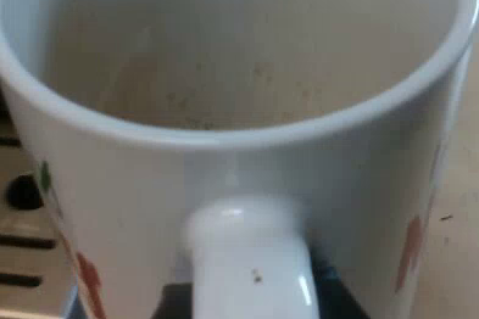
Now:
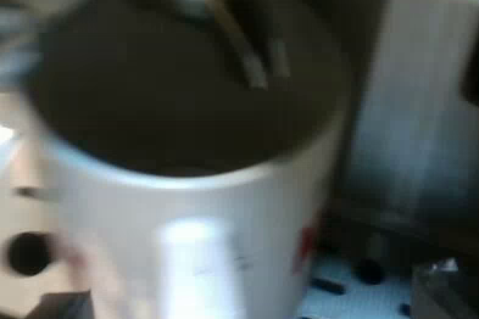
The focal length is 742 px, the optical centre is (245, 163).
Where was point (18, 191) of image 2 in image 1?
out of view
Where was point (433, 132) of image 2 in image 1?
out of view
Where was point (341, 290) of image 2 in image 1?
out of view
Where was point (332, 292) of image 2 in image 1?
out of view
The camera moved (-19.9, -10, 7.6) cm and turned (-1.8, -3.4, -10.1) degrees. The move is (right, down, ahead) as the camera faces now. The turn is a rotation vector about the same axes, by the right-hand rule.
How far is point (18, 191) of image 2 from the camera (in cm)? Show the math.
Match in image 1: out of view, so can't triangulate
Depth by eye ≈ 26.1 cm
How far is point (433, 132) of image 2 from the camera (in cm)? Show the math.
Match in image 1: out of view, so can't triangulate
Depth by eye ≈ 22.4 cm
